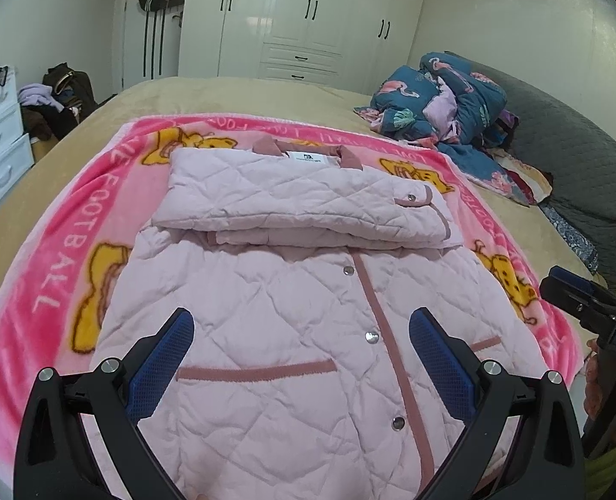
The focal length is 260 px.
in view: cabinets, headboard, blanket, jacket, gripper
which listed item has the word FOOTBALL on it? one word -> Blanket
What depth would a depth sensor at the camera report for the spot at (394, 56) in millimeters? Digits only. -> 2221
Okay, the pink quilted jacket at (300, 309) versus the spot at (218, 387): which one's closer to the camera? -> spot at (218, 387)
Can you tell me whether the spot at (405, 418) or the spot at (352, 43) is closer to the camera? -> spot at (405, 418)
For this image, determine the depth of the spot at (247, 55). I need it in millimeters. Digits only. -> 1969
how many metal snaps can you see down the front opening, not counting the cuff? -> Three metal snaps are visible down the front opening.
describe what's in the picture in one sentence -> A pale pink quilted jacket with its sleeves folded over lies on a bright pink patterned blanket on a bed, with white cabinets behind, a heap of blue bedding to the right and black gripper fingers in the foreground.
